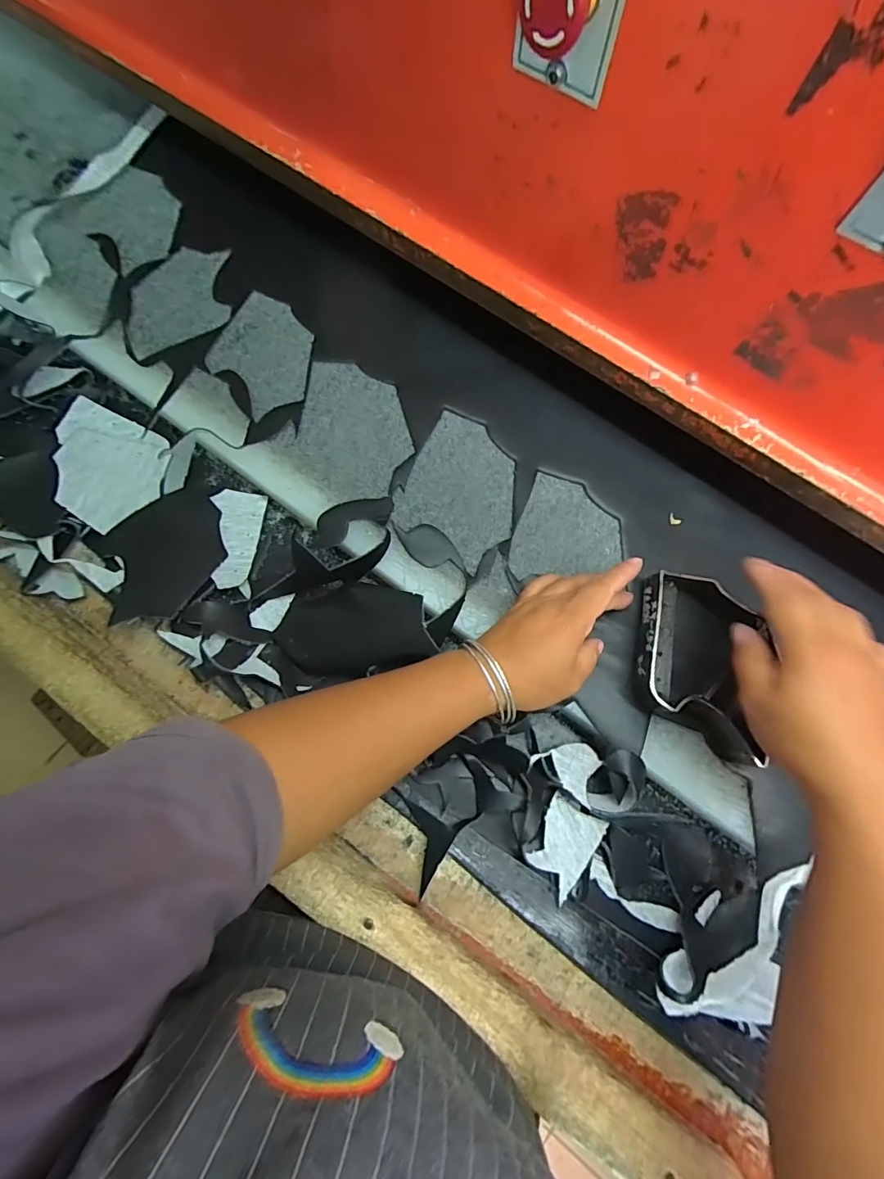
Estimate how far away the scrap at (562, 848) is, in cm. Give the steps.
Edge pixels: (607, 822), (559, 905)
Actual span: about 7.5 cm
Span in the image = sqrt((607 - 559)^2 + (905 - 822)^2) = 96 px
Focal length: about 470 px
Distance from the camera = focal length * actual span / span in the image = 470 * 7.5 / 96 = 36.7 cm
